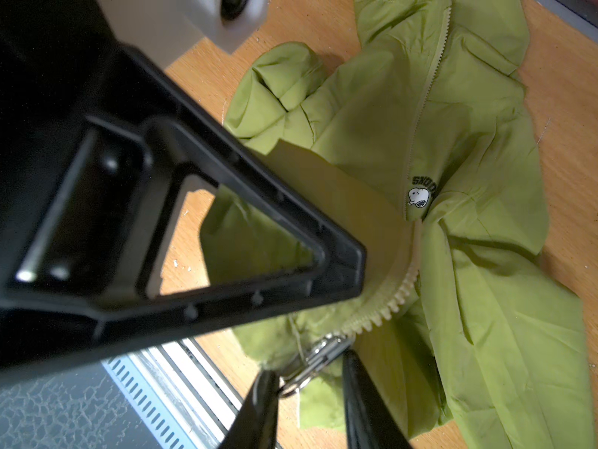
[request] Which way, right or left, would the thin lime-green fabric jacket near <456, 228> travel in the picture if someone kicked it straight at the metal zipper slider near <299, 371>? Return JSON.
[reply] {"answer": "left"}
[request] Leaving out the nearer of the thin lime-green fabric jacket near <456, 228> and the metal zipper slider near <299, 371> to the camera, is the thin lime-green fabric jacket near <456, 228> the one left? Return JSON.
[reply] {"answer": "yes"}
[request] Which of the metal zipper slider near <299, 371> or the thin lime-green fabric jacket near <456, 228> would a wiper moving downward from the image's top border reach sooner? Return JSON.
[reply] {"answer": "the thin lime-green fabric jacket"}
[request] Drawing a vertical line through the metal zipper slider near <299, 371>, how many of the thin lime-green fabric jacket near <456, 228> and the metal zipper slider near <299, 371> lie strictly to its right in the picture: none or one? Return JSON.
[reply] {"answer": "one"}
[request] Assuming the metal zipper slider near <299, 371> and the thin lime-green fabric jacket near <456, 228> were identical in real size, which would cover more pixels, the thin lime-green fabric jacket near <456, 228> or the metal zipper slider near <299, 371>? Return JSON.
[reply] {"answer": "the metal zipper slider"}
